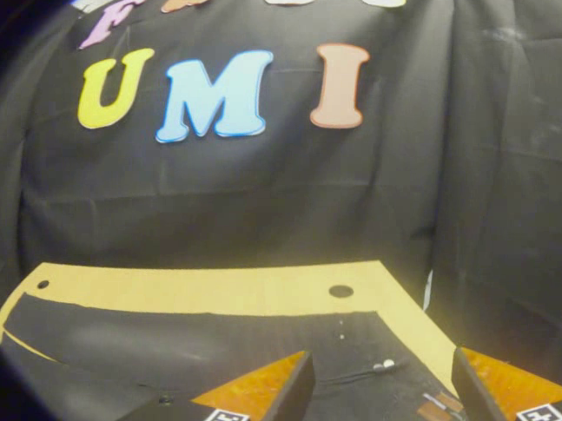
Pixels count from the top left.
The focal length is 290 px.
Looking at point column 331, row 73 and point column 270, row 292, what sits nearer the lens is point column 270, row 292.
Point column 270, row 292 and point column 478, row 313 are 59.8 centimeters apart.
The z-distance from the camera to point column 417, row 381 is 29.0 centimeters.
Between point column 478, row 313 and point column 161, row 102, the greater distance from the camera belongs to point column 161, row 102.
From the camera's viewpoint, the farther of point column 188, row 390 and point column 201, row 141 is point column 201, row 141.
